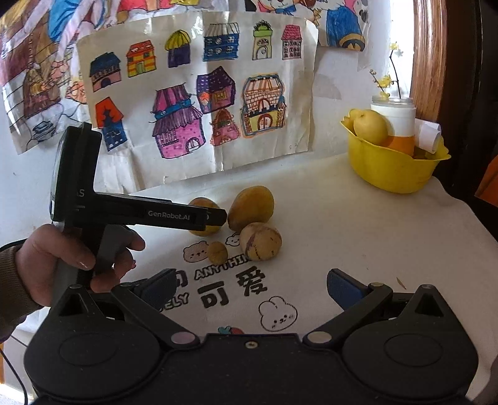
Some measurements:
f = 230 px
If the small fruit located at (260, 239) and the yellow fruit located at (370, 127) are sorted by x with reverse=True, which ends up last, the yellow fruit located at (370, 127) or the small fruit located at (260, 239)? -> the small fruit
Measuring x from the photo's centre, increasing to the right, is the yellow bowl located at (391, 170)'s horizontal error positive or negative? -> positive
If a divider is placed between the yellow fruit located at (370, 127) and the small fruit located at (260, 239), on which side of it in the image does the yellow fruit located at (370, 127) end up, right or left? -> right
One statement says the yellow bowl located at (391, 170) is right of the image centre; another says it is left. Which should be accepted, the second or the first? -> the first
